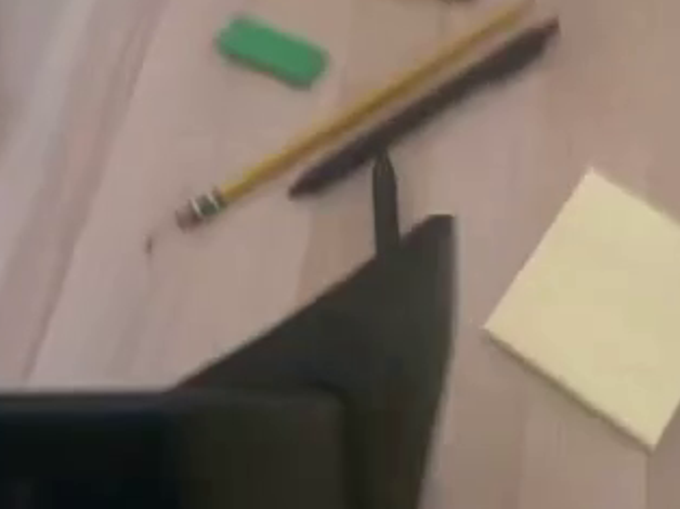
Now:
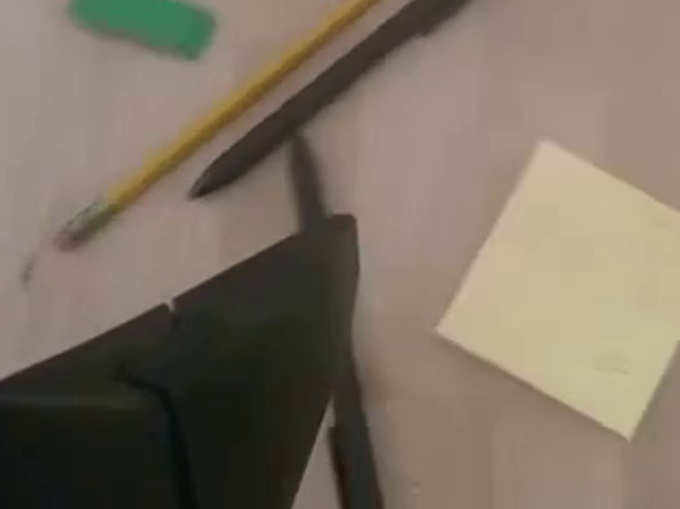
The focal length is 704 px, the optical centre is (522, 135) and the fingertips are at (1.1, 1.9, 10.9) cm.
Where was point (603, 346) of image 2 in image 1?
[630, 355]
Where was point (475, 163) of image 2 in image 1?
[529, 189]
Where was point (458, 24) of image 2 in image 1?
[523, 76]
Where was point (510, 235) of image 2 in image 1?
[553, 247]
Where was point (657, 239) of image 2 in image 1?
out of view
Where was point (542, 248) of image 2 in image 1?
[581, 259]
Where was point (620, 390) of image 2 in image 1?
[645, 400]
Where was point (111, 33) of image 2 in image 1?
[244, 64]
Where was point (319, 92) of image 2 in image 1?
[403, 121]
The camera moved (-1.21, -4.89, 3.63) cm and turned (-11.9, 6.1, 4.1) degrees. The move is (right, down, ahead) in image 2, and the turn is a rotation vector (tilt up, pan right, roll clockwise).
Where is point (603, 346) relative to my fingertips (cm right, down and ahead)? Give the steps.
Match in image 1: (630, 355)
Lens distortion: small
With the camera's turn undone = (630, 355) rotated by (11.9, -6.1, -4.1) degrees = (561, 196)
Disparity in y = 196 - 346 = -150 px
Pixels from centre = 196 - 135 = 61 px
Depth = (focal length · move down - pixels from centre · move ahead) / disparity = (704 · (-4.89) - 61 · 3.63) / (-150) = (-3442.56 - 221.43) / (-150) = -3663.99 / (-150) = 24.4 cm
Right of the camera = (x - centre x) · depth / focal length = (603 - 522) · 24.4 / 704 = 2.8 cm
Down from the camera = (y - centre y) · depth / focal length = (346 - 135) · 24.4 / 704 = 7.3 cm
From the fingertips = (right, down, depth) - fingertips = (2.8, 7.3, 24.4) - (1.1, 1.9, 10.9) = (1.7, 5.4, 13.5) cm
Between the fingers? no
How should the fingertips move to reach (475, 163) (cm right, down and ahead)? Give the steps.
Match in image 1: (529, 189)
Lens distortion: small
With the camera's turn undone = (529, 189) rotated by (11.9, -6.1, -4.1) degrees = (452, 44)
Disparity in y = 44 - 163 = -119 px
Pixels from centre = 44 - 135 = -91 px
Depth = (focal length · move down - pixels from centre · move ahead) / disparity = (704 · (-4.89) - (-91) · 3.63) / (-119) = (-3442.56 - (-330.33)) / (-119) = -3112.23 / (-119) = 26.2 cm
Right of the camera = (x - centre x) · depth / focal length = (475 - 522) · 26.2 / 704 = -1.7 cm
Down from the camera = (y - centre y) · depth / focal length = (163 - 135) · 26.2 / 704 = 1.0 cm
From the fingertips = (right, down, depth) - fingertips = (-1.7, 1.0, 26.2) - (1.1, 1.9, 10.9) = (-2.8, -0.9, 15.3) cm
Between the fingers? no
